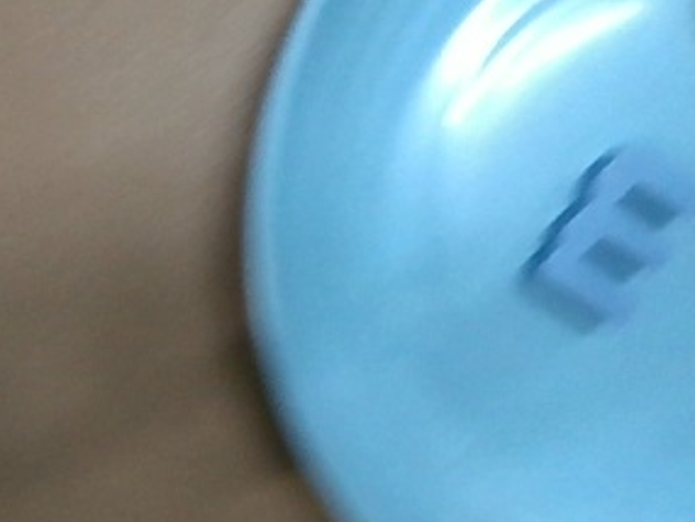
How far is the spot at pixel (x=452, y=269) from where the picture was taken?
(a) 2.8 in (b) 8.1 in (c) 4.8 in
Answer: b
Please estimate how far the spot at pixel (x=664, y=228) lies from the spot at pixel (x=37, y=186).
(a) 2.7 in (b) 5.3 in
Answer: b
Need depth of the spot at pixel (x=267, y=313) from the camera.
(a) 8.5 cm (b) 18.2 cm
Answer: b
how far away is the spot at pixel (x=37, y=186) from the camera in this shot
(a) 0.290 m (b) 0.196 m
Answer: b
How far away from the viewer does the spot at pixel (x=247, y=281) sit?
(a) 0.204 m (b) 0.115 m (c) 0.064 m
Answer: a
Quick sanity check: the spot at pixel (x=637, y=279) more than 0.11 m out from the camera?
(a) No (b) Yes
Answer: b
